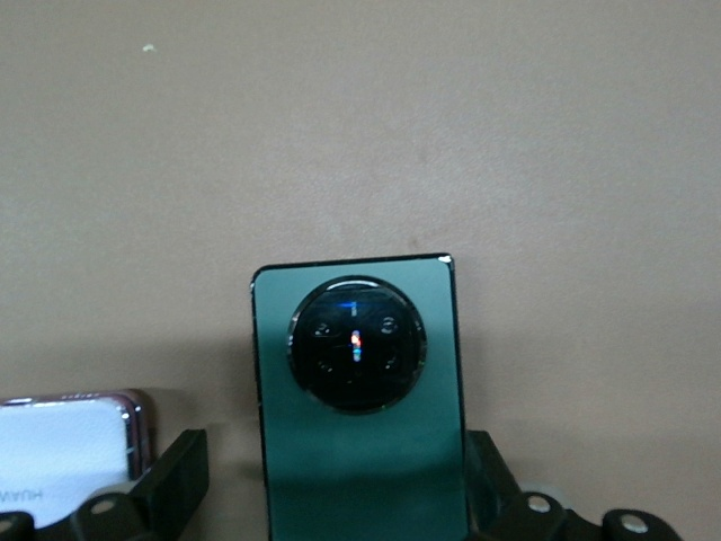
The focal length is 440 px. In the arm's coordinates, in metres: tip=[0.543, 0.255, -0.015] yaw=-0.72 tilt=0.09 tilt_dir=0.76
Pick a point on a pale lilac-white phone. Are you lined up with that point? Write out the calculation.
Pale lilac-white phone: at (71, 445)
Spot straight below the gripper: (336, 440)
Offset right in the image ≈ -0.084 m
Offset up in the image ≈ 0.008 m
Image right, in the arm's axes = (cos(yaw), sin(yaw)) = (cos(-0.72), sin(-0.72)) = (0.752, -0.659)
Image up, in the arm's axes = (-sin(yaw), cos(yaw)) = (0.659, 0.752)
Move = offset right · image right + offset up · image up = -0.084 · (0.752, -0.659) + 0.008 · (0.659, 0.752) = (-0.058, 0.061) m
Goal = tip + move = (0.543, 0.255) + (-0.058, 0.061) = (0.485, 0.316) m
Length of the move = √((-0.058)² + 0.061²) = 0.084 m
Lined up (within 0.02 m)? 0.084 ≥ 0.02, so no
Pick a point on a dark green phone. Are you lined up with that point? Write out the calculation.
Dark green phone: at (358, 366)
Spot straight below the gripper: (336, 440)
Offset right in the image ≈ 0.009 m
Offset up in the image ≈ 0.032 m
Image right, in the arm's axes = (cos(yaw), sin(yaw)) = (cos(-0.72), sin(-0.72)) = (0.752, -0.659)
Image up, in the arm's axes = (-sin(yaw), cos(yaw)) = (0.659, 0.752)
Move = offset right · image right + offset up · image up = 0.009 · (0.752, -0.659) + 0.032 · (0.659, 0.752) = (0.028, 0.018) m
Goal = tip + move = (0.543, 0.255) + (0.028, 0.018) = (0.571, 0.273) m
Length of the move = √(0.028² + 0.018²) = 0.033 m
Lined up (within 0.02 m)? 0.033 ≥ 0.02, so no
